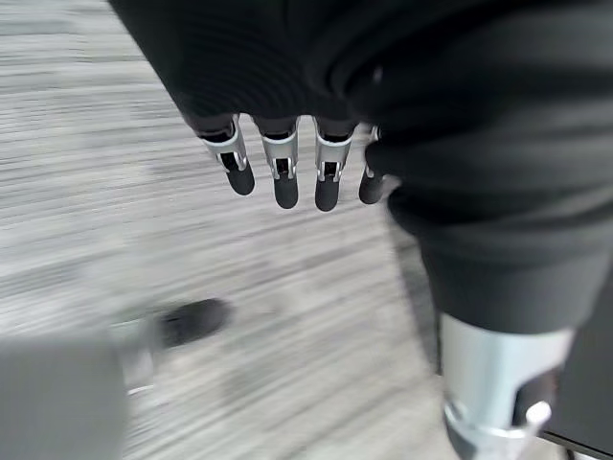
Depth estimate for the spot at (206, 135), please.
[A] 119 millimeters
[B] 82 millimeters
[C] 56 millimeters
[A]
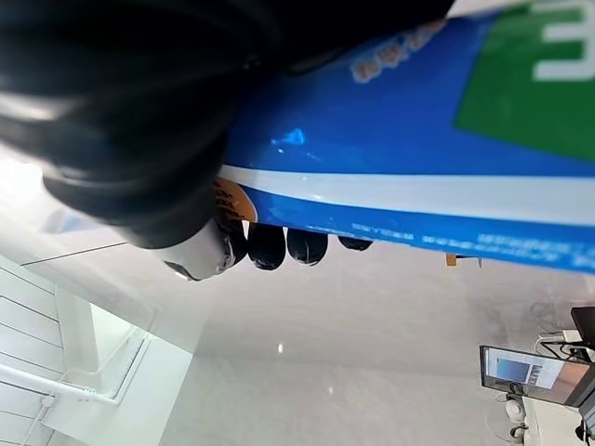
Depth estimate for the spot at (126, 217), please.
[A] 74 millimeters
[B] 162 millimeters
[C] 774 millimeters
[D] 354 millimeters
[A]
